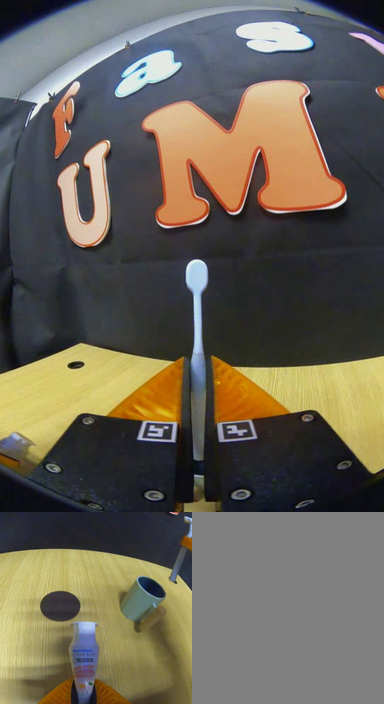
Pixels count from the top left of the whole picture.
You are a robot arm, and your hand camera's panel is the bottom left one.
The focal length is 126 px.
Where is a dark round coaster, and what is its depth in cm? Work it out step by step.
Pixel: (60, 606)
Endpoints: (40, 606), (80, 606)
Apparent size = 80 - 40 = 40 px
True size ~ 8.9 cm
Distance from the camera = focal length * true size / apparent size = 126 * 8.9 / 40 = 28.0 cm
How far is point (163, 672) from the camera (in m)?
0.218
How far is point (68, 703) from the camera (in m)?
0.086
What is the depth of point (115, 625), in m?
0.262
